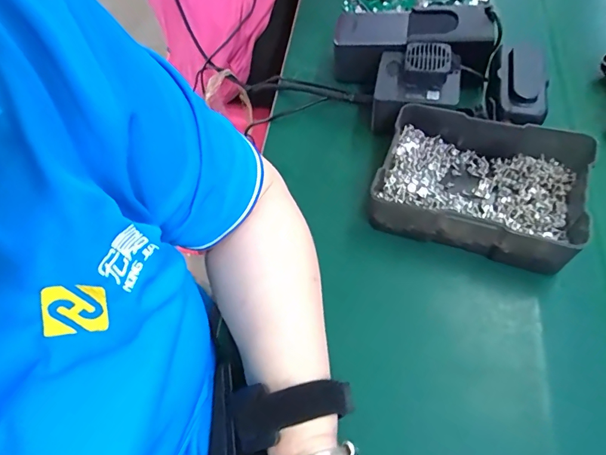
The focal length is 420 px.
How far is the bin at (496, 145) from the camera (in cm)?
35.9
